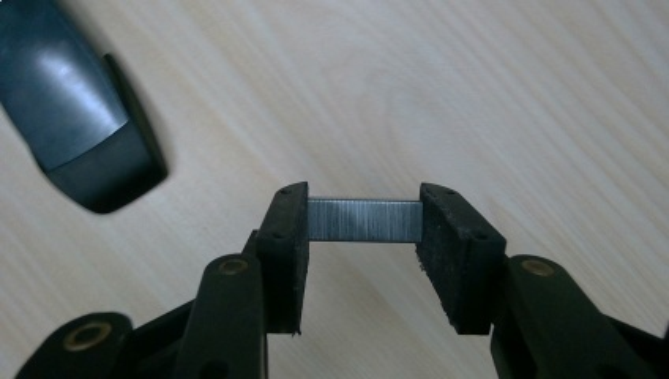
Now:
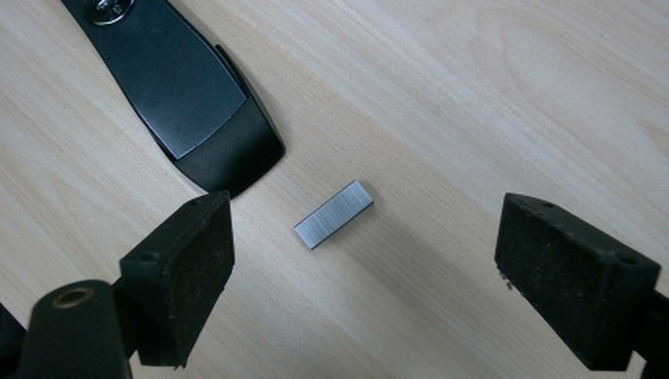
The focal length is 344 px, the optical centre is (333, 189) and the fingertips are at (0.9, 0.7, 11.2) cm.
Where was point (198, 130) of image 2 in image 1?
[73, 144]
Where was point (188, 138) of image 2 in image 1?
[63, 150]
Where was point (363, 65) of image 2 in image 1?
[254, 100]
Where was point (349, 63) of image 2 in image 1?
[242, 96]
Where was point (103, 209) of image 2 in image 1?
out of view
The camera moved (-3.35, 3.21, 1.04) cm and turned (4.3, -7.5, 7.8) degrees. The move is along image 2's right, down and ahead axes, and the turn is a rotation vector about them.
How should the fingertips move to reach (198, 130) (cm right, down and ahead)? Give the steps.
In image 1: (73, 144)
Lens distortion: small
Corrected for the turn = (73, 144) rotated by (-4.3, 7.5, -7.8) degrees = (137, 202)
Parallax in y = 202 - 130 = 72 px
Pixels from centre = 202 - 189 = 13 px
Depth = (focal length * move down - pixels from centre * move ahead) / parallax = (344 * 3.21 - 13 * 1.04) / 72 = (1104.24 - 13.52) / 72 = 1090.72 / 72 = 15.1 cm
Right of the camera = (x - centre x) * depth / focal length = (198 - 333) * 15.1 / 344 = -5.9 cm
Down from the camera = (y - centre y) * depth / focal length = (130 - 189) * 15.1 / 344 = -2.6 cm
Offset = (right, down, depth) - fingertips = (-5.9, -2.6, 15.1) - (0.9, 0.7, 11.2) = (-6.8, -3.3, 3.9) cm
Between the fingers? no
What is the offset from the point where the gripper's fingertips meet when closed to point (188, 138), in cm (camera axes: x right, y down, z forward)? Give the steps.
In image 1: (63, 150)
Lens distortion: small
Corrected for the turn = (63, 150) rotated by (-4.3, 7.5, -7.8) degrees = (129, 209)
Parallax in y = 209 - 138 = 71 px
Pixels from centre = 209 - 189 = 20 px
Depth = (focal length * move down - pixels from centre * move ahead) / parallax = (344 * 3.21 - 20 * 1.04) / 71 = (1104.24 - 20.8) / 71 = 1083.44 / 71 = 15.3 cm
Right of the camera = (x - centre x) * depth / focal length = (188 - 333) * 15.3 / 344 = -6.4 cm
Down from the camera = (y - centre y) * depth / focal length = (138 - 189) * 15.3 / 344 = -2.3 cm
Offset = (right, down, depth) - fingertips = (-6.4, -2.3, 15.3) - (0.9, 0.7, 11.2) = (-7.3, -3.0, 4.1) cm
Between the fingers? no
